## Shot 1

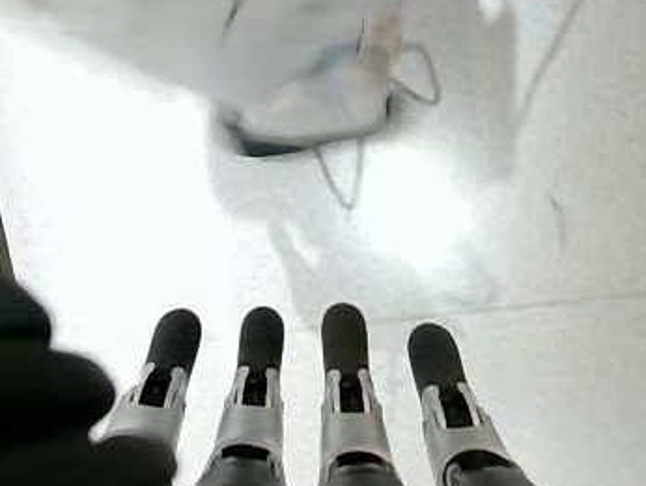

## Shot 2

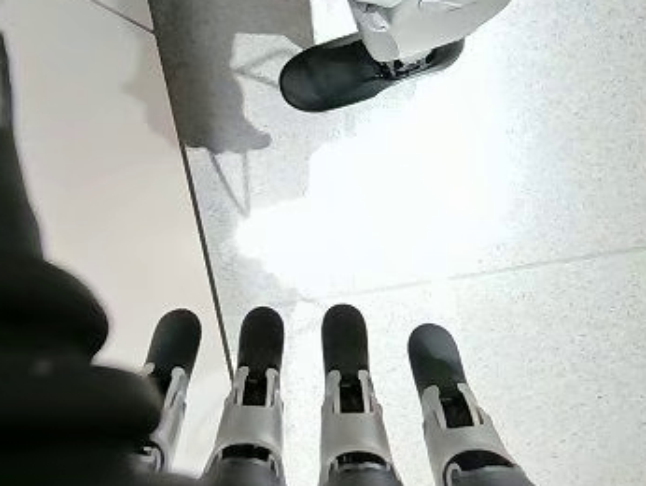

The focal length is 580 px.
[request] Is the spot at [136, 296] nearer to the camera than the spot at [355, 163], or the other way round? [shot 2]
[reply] The spot at [136, 296]
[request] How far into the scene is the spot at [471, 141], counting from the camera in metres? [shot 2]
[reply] 0.575 meters
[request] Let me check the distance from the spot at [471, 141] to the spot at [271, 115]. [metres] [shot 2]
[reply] 0.197 meters
